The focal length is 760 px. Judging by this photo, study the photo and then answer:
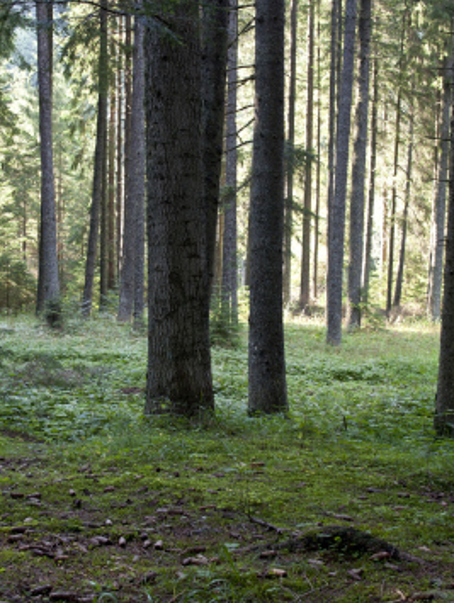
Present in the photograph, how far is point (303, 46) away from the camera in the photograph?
33.9 metres

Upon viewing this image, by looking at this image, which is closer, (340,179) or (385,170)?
(340,179)

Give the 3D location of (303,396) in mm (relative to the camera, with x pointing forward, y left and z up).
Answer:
(11100, -1091, -1340)

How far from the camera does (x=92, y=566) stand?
3.72 meters

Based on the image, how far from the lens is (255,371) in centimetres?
887

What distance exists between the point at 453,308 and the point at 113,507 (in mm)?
5210

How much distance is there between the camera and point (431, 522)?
4.48 meters

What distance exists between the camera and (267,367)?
8.89 m

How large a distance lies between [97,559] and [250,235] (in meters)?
5.63

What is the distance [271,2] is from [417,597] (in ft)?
22.4

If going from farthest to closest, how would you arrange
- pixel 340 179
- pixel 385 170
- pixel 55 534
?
pixel 385 170
pixel 340 179
pixel 55 534

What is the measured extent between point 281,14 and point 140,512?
5.95m

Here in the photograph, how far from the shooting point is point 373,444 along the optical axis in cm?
790

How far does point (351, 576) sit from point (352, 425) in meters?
5.52

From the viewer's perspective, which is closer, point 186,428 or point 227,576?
point 227,576

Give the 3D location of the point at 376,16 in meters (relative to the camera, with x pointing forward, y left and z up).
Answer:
(23.98, -4.81, 9.20)

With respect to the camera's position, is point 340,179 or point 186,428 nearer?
point 186,428

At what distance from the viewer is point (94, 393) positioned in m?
9.83

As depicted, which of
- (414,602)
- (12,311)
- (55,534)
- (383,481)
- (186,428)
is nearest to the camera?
(414,602)

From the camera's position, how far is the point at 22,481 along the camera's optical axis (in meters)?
5.28

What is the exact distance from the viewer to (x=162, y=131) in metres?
7.38

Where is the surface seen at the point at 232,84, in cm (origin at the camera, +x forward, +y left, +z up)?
(1346, -9, 392)

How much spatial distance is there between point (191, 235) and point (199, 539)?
12.8 ft
